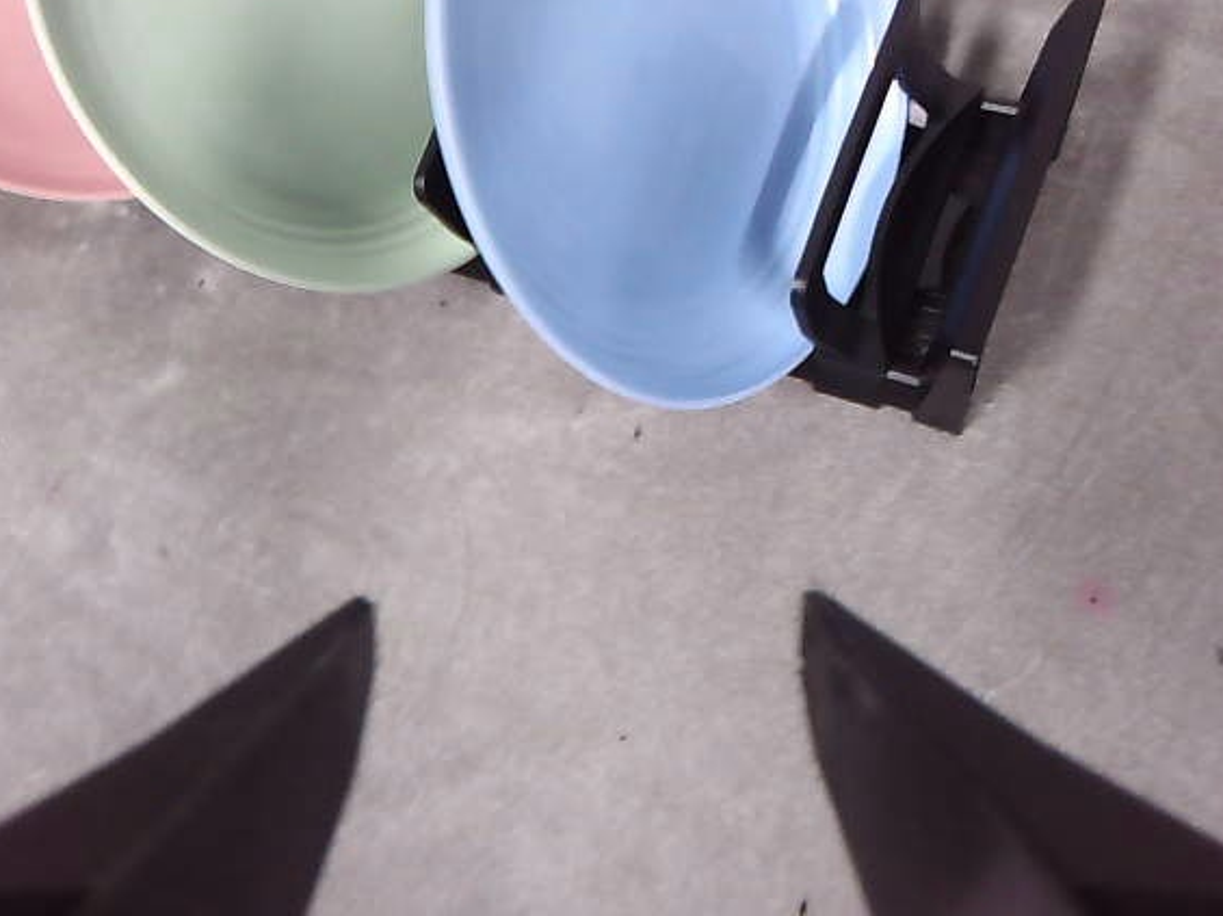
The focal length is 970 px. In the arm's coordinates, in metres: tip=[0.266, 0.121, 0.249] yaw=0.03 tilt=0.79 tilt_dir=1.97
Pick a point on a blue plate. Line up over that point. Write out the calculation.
Blue plate: at (650, 115)
Where the gripper would land: (804, 707)
Offset right in the image ≈ -0.024 m
Offset up in the image ≈ 0.167 m
Image right, in the arm's axes = (cos(yaw), sin(yaw)) = (cos(0.03), sin(0.03)) = (1.000, 0.030)
Image up, in the arm's axes = (-sin(yaw), cos(yaw)) = (-0.030, 1.000)
Move = offset right × image right + offset up × image up = -0.024 × (1.000, 0.030) + 0.167 × (-0.030, 1.000) = (-0.029, 0.166) m
Target = tip + move = (0.266, 0.121) + (-0.029, 0.166) = (0.237, 0.287) m
Length of the move = √((-0.029)² + 0.166²) = 0.169 m
Lined up already (within 0.02 m)? 0.169 ≥ 0.02, so no
